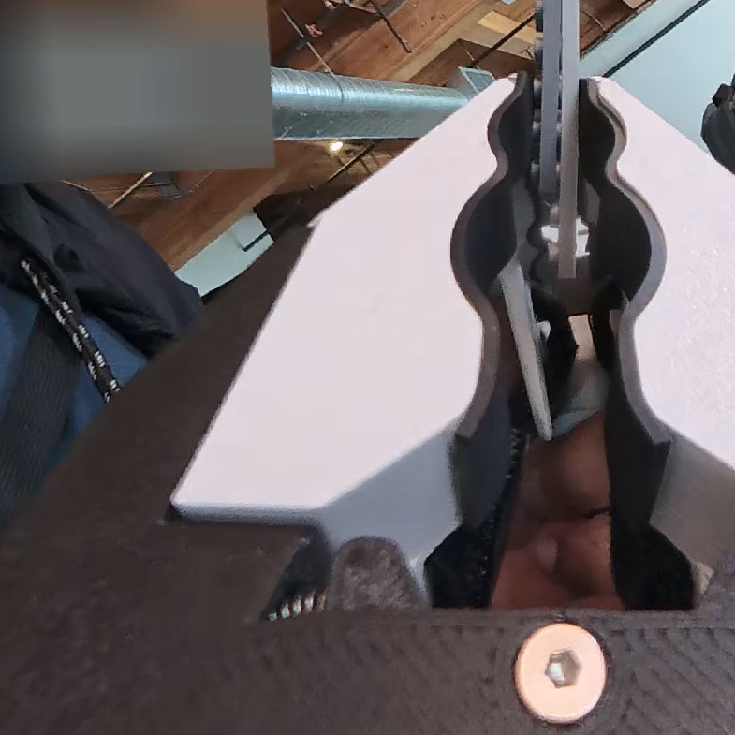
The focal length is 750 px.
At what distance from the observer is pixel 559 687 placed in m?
0.060

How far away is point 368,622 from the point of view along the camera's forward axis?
0.062 metres

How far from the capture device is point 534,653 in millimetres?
58

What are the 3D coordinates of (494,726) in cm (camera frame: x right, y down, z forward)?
(0.9, 2.2, 5.5)

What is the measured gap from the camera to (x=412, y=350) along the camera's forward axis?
82mm

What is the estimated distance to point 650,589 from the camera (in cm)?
21.9

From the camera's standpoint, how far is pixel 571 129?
0.130 metres

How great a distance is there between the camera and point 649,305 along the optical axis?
0.265 ft

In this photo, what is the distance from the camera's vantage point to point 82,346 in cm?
28.6

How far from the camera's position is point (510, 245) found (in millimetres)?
109
